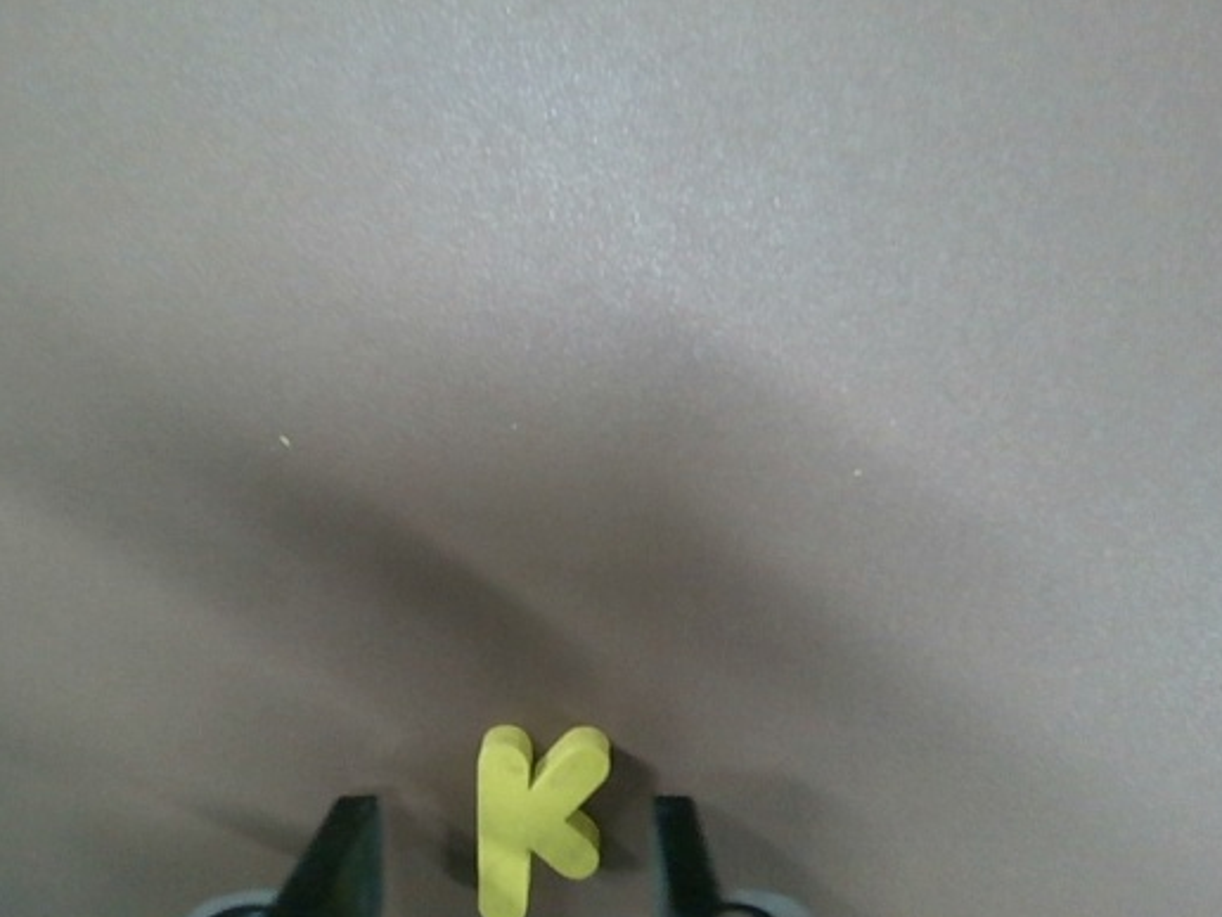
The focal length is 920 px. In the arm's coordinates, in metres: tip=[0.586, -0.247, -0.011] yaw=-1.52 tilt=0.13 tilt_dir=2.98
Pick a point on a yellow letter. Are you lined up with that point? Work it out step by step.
Yellow letter: pixel (529, 813)
Going straight down, the gripper lands at: (513, 845)
Gap right in the image ≈ 0.005 m
Gap up in the image ≈ 0.012 m
Image right, in the arm's axes = (cos(yaw), sin(yaw)) = (cos(-1.52), sin(-1.52)) = (0.051, -0.999)
Image up, in the arm's axes = (-sin(yaw), cos(yaw)) = (0.999, 0.051)
Move = gap right * image right + gap up * image up = 0.005 * (0.051, -0.999) + 0.012 * (0.999, 0.051) = (0.012, -0.004) m
New position = tip + move = (0.586, -0.247) + (0.012, -0.004) = (0.598, -0.251) m
Length of the move = sqrt(0.012^2 + (-0.004)^2) = 0.013 m
Lined up (within 0.02 m)? 0.013 < 0.02, so yes
